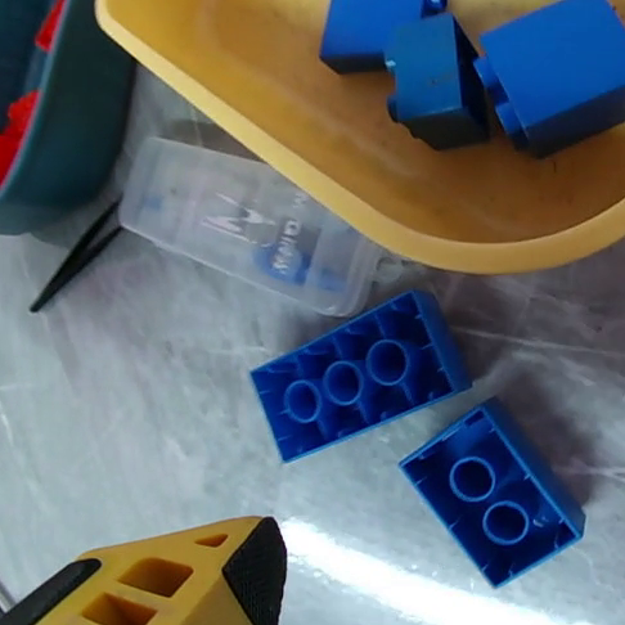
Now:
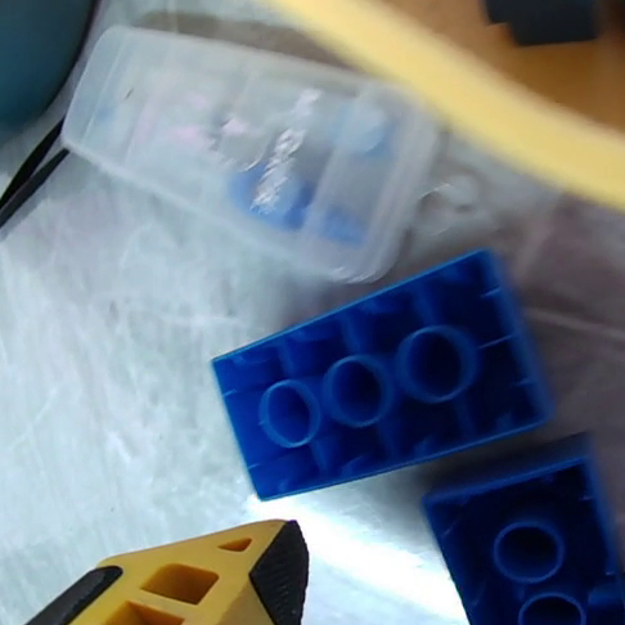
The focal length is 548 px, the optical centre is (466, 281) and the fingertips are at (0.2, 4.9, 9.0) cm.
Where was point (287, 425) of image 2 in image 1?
[301, 409]
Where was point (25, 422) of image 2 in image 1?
[90, 442]
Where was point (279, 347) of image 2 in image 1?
[294, 361]
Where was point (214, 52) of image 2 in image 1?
[234, 161]
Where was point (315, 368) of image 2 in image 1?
[317, 371]
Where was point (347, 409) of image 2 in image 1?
[338, 395]
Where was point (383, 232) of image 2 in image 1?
[356, 282]
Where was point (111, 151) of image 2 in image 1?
[163, 233]
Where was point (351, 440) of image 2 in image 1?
[342, 414]
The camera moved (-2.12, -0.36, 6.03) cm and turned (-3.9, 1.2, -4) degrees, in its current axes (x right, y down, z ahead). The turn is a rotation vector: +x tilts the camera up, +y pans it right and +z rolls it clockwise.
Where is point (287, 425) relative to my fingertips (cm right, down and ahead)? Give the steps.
Match in image 1: (301, 409)
Lens distortion: small
Corrected for the turn = (301, 409) rotated by (3.9, -1.2, 4) degrees = (283, 359)
Shift in y = 359 - 425 = -66 px
Pixels from centre = 359 - 281 = 78 px
Depth = (focal length * move down - pixels from centre * move ahead) / shift = (548 * (-0.36) - 78 * 6.03) / (-66) = (-197.28 - 470.34) / (-66) = -667.62 / (-66) = 10.1 cm
Right of the camera: about -3.5 cm
Down from the camera: about 2.8 cm
Offset = (right, down, depth) - fingertips = (-3.5, 2.8, 10.1) - (0.2, 4.9, 9.0) = (-3.7, -2.1, 1.1) cm
Between the fingers? no
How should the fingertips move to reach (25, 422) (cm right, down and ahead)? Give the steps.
Match in image 1: (90, 442)
Lens distortion: too large to triangulate
Estimated depth: about 15.7 cm
Right of the camera: about -18.1 cm
Down from the camera: about 5.8 cm
Offset = (right, down, depth) - fingertips = (-18.1, 5.8, 15.7) - (0.2, 4.9, 9.0) = (-18.3, 0.9, 6.7) cm
Between the fingers? no
